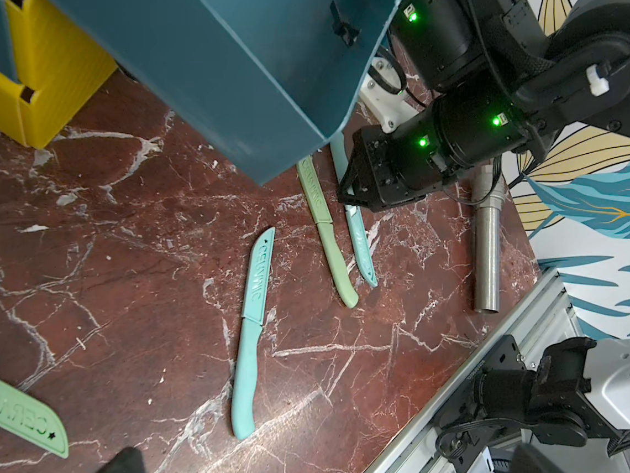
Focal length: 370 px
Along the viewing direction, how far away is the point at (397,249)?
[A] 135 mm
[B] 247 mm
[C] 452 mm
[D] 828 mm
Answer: C
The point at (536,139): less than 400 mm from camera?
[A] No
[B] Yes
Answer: B
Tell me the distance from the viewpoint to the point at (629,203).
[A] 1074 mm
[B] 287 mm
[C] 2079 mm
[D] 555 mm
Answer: D
